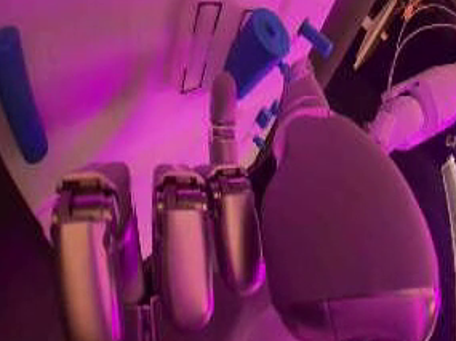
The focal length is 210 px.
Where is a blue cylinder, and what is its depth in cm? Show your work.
Location: (264, 39)
Endpoints: (237, 36), (270, 69)
Apparent size = sqrt((270 - 237)^2 + (69 - 36)^2) = 47 px
Real size ≈ 2.9 cm
Depth = focal length * real size / apparent size = 210 * 2.9 / 47 = 13.0 cm
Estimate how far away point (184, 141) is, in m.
0.202
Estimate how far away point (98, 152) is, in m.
0.118
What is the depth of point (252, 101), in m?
0.270
